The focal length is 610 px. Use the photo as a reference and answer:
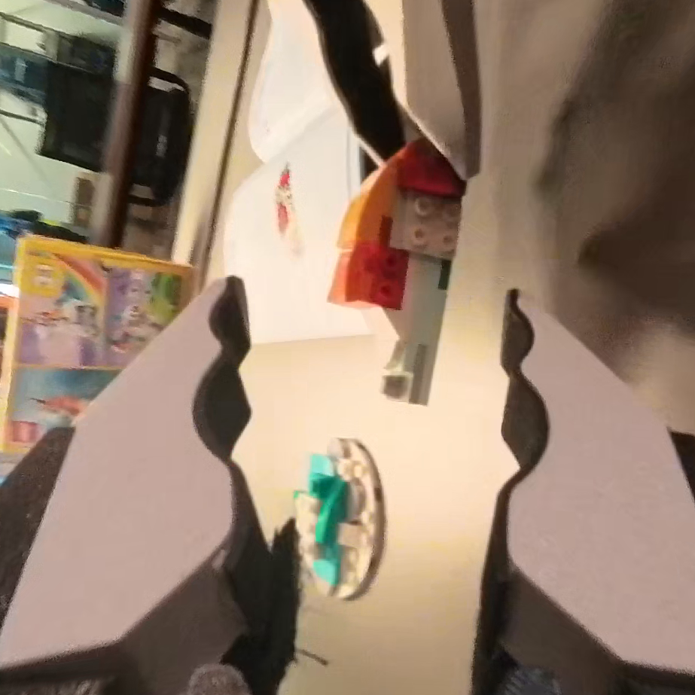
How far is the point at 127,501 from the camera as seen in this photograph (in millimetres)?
80

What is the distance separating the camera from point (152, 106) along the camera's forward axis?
2.863m

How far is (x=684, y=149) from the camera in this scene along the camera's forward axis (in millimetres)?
132

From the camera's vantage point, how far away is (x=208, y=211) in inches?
21.61

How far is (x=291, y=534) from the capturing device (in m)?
0.297

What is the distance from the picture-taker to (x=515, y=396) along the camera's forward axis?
4.00 inches

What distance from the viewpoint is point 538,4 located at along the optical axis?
7.18 inches
